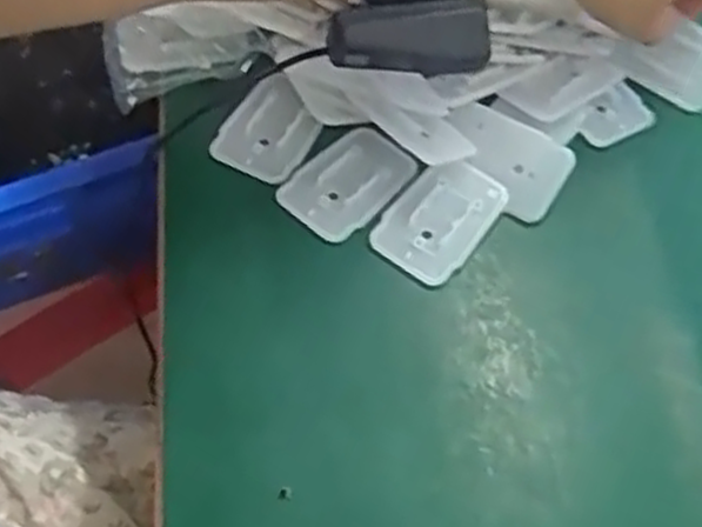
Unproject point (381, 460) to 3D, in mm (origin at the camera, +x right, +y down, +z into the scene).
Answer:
(13, 84, 382)

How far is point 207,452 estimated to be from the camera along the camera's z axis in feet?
1.238

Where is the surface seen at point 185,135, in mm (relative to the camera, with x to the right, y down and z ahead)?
(-85, -65, 460)

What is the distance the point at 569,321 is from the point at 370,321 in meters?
0.094

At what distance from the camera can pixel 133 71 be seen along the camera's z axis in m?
0.477

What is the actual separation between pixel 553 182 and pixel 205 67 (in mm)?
191

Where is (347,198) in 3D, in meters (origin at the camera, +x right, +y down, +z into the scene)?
(-0.002, -0.032, 0.444)

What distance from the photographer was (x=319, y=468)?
1.239ft

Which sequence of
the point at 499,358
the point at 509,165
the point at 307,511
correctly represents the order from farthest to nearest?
the point at 509,165
the point at 499,358
the point at 307,511

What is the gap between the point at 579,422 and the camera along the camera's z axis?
15.56 inches

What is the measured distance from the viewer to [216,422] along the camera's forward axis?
38.4 cm

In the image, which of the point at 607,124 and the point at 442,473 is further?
the point at 607,124

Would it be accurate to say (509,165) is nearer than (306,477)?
No

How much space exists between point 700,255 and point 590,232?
54mm

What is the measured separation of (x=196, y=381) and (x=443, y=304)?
12.1cm

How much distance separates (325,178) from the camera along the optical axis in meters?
0.449

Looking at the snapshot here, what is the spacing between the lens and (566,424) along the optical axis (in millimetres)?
395

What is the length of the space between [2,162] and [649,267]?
0.478m

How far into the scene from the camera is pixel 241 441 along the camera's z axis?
380 millimetres

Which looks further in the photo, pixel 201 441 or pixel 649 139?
pixel 649 139

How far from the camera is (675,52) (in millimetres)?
492

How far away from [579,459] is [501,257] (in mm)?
107

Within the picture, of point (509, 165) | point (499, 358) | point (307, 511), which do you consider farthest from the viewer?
point (509, 165)
